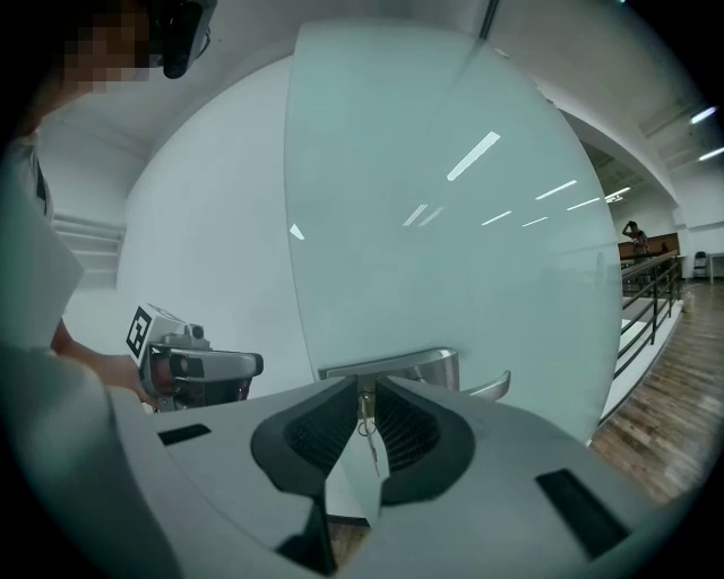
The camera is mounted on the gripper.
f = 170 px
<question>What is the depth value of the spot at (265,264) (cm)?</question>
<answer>21.9 cm</answer>
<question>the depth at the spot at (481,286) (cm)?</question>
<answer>20.2 cm</answer>
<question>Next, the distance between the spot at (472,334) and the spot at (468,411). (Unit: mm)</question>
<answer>178 mm</answer>
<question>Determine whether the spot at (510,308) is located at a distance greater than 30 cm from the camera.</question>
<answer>no</answer>
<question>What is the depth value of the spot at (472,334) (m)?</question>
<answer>0.201 m</answer>
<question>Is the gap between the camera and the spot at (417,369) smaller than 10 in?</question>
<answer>yes</answer>
